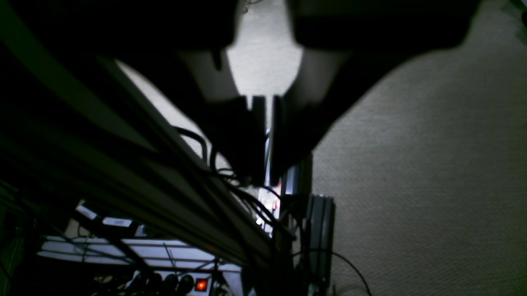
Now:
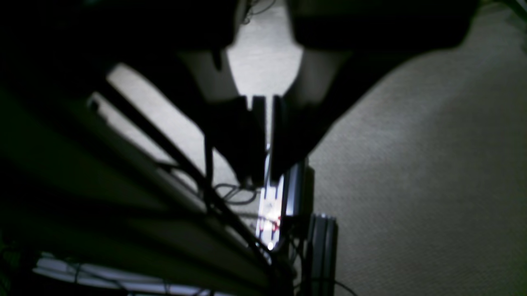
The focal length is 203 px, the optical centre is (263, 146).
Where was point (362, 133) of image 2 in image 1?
[360, 118]
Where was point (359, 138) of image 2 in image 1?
[356, 123]
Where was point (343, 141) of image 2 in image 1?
[340, 126]
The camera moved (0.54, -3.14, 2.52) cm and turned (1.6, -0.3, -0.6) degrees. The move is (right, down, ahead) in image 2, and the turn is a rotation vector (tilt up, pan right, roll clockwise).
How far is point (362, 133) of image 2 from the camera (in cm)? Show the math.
In image 1: (360, 118)
Lens distortion: small
Corrected for the turn = (360, 118) rotated by (-1.6, 0.3, 0.6) degrees = (361, 125)
Shift in y = 125 - 133 = -8 px, too small to triangulate
Depth: about 77.9 cm
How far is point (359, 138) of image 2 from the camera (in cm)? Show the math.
In image 1: (356, 123)
Lens distortion: small
Corrected for the turn = (356, 123) rotated by (-1.6, 0.3, 0.6) degrees = (357, 130)
Shift in y = 130 - 138 = -8 px, too small to triangulate
Depth: about 76.8 cm
